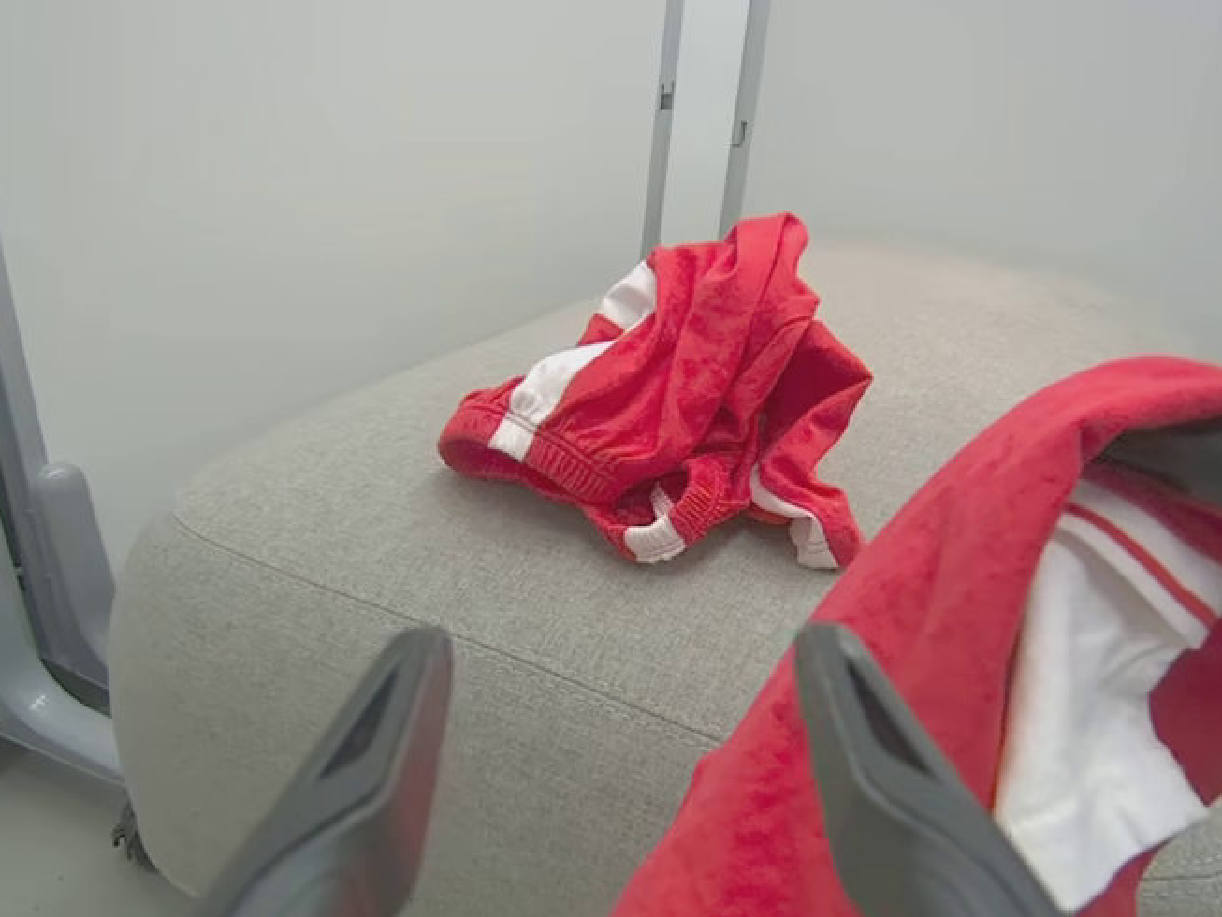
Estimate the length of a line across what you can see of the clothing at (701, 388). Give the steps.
Actual span ≈ 14.8 cm
Edges: (508, 382), (861, 393)
Span in the image = √((861 − 508)² + (393 − 382)²) = 353 px
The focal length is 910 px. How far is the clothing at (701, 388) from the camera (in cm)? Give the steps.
Depth = focal length × actual span / span in the image = 910 × 14.8 / 353 = 38.2 cm
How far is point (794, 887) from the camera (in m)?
0.18
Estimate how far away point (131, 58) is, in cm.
62.5
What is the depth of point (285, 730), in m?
0.40
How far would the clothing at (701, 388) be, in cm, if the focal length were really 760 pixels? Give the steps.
Depth = focal length × actual span / span in the image = 760 × 14.8 / 353 = 31.9 cm
